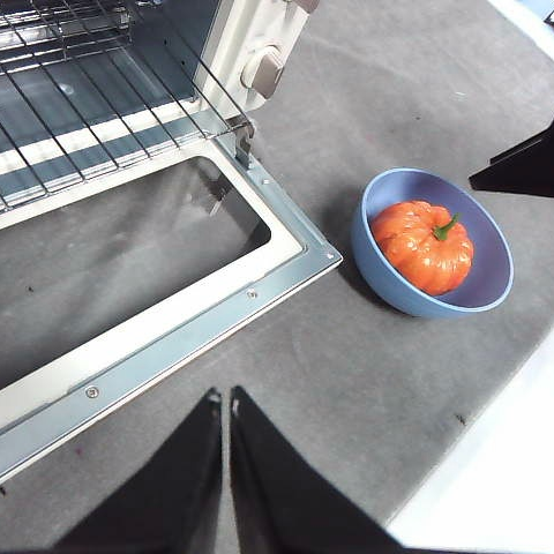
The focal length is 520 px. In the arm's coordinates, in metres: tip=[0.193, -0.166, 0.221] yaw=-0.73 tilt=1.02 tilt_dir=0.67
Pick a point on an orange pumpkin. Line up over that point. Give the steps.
Orange pumpkin: at (427, 245)
Where the gripper would land: (128, 535)
Error right in the picture ≈ 0.202 m
Error up in the picture ≈ 0.206 m
Picture right, in the arm's axes = (cos(yaw), sin(yaw)) = (cos(-0.73), sin(-0.73)) = (0.745, -0.667)
Picture up, in the arm's axes = (-sin(yaw), cos(yaw)) = (0.667, 0.745)
Move = error right × picture right + error up × picture up = 0.202 × (0.745, -0.667) + 0.206 × (0.667, 0.745) = (0.288, 0.019) m
Goal = tip + move = (0.193, -0.166) + (0.288, 0.019) = (0.481, -0.147) m
Distance to move = √(0.288² + 0.019²) = 0.289 m
Lined up before the move (within 0.02 m)? 0.289 ≥ 0.02, so no
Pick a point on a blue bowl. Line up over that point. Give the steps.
Blue bowl: at (486, 287)
Where the gripper would land: (128, 535)
Error right in the picture ≈ 0.258 m
Error up in the picture ≈ 0.185 m
Picture right, in the arm's axes = (cos(yaw), sin(yaw)) = (cos(-0.73), sin(-0.73)) = (0.745, -0.667)
Picture up, in the arm's axes = (-sin(yaw), cos(yaw)) = (0.667, 0.745)
Move = error right × picture right + error up × picture up = 0.258 × (0.745, -0.667) + 0.185 × (0.667, 0.745) = (0.316, -0.034) m
Goal = tip + move = (0.193, -0.166) + (0.316, -0.034) = (0.509, -0.200) m
Distance to move = √(0.316² + (-0.034)²) = 0.318 m
Lined up before the move (within 0.02 m)? 0.318 ≥ 0.02, so no
